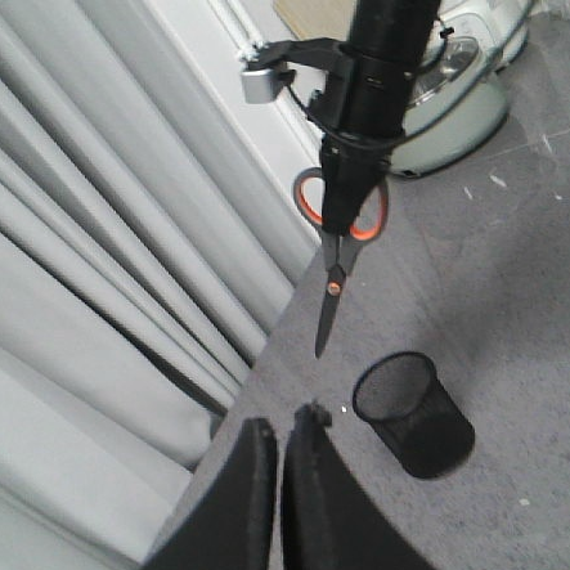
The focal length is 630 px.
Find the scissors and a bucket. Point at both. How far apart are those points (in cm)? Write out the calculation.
Scissors: at (331, 285), depth ≈ 55.2 cm
Bucket: at (416, 414), depth ≈ 57.5 cm
Offset in the image plane ≈ 14.1 cm
Depth offset = 57.5 - 55.2 = 2.3 cm
Distance = sqrt(offset in the image plane^2 + depth offset^2) = sqrt(14.1^2 + 2.3^2) = 14.3 cm
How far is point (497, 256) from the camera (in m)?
0.838
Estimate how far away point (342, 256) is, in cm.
53.9
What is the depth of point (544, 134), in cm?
101.3
